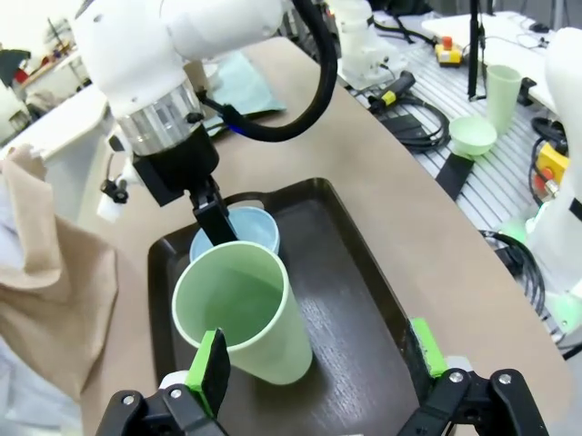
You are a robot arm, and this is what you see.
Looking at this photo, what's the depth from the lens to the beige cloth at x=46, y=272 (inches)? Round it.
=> 14
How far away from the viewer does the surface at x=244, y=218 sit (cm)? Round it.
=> 42
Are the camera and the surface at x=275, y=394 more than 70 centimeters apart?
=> nope
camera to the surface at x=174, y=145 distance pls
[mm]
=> 290
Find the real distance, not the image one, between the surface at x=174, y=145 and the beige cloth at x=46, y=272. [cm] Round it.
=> 27
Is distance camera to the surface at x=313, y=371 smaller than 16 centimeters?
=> nope
